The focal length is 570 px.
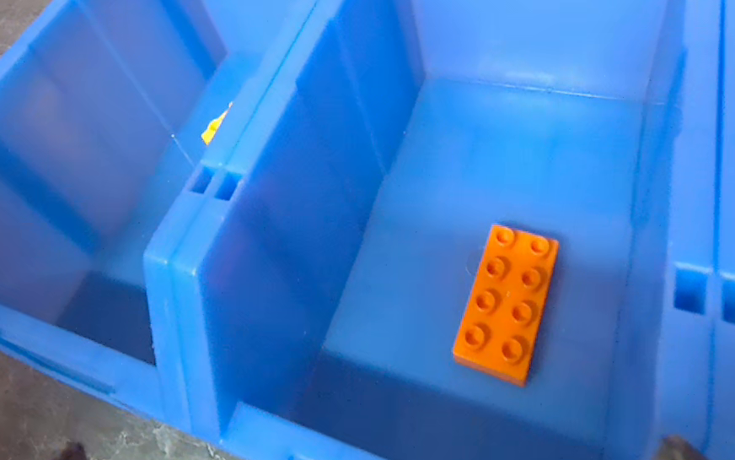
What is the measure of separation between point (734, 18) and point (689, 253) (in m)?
0.087

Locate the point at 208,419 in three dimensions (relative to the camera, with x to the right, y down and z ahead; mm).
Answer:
(-57, 61, 211)

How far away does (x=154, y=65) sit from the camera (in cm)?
34.0

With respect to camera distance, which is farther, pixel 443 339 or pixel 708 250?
pixel 443 339

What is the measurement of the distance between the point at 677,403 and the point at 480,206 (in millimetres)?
168

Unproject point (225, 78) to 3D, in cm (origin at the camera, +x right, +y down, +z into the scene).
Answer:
(-10.0, -10.0, 38.6)

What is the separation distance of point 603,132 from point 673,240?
0.533 feet

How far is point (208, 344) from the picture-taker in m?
0.195

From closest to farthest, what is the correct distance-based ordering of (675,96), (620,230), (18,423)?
1. (675,96)
2. (620,230)
3. (18,423)

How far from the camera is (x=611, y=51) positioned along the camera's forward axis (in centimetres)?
28.4

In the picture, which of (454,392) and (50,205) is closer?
(454,392)

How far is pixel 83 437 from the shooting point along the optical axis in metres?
0.287

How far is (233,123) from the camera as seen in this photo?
0.207 metres

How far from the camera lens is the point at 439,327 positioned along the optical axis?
27.1 centimetres

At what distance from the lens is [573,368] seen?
0.250 meters

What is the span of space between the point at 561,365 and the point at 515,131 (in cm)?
12.1

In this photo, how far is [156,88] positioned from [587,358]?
279 millimetres

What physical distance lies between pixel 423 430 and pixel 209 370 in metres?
0.099

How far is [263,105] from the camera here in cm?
20.9

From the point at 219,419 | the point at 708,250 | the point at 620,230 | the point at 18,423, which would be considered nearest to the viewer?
the point at 708,250

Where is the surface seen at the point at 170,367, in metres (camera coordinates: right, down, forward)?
(-0.069, 0.044, 0.205)

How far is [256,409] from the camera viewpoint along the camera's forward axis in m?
0.217

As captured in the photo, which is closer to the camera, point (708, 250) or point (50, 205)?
point (708, 250)
